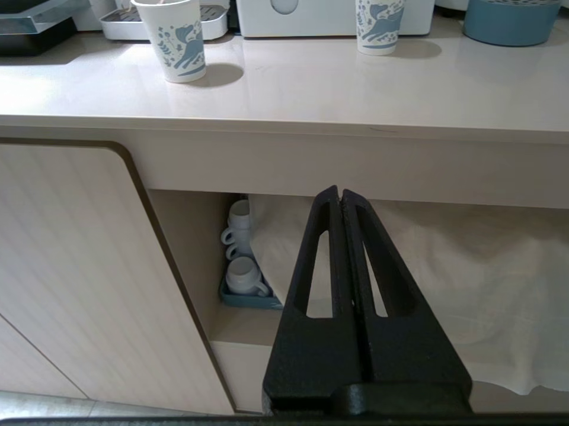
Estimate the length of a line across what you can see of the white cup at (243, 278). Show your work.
Physical size ≈ 8.1 cm
Edge pixels: (234, 259), (251, 295)
Size in the image = sqrt((251 - 234)^2 + (295 - 259)^2) = 40 px
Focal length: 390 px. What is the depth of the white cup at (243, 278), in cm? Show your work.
Depth = focal length * physical size / size in the image = 390 * 8.1 / 40 = 79.0 cm
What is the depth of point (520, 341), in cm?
68.0
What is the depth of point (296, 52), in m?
0.538
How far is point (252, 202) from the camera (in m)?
0.755
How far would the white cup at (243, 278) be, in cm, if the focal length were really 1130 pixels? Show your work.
Depth = focal length * physical size / size in the image = 1130 * 8.1 / 40 = 228.8 cm
